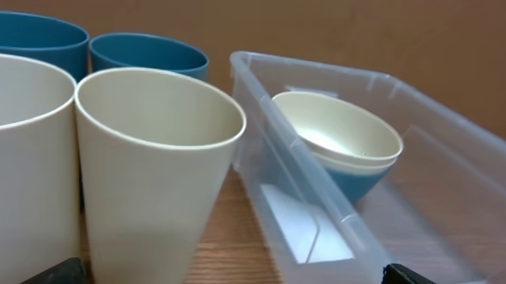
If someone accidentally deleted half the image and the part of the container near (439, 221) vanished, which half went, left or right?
Right
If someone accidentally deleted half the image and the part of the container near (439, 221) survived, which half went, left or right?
Left
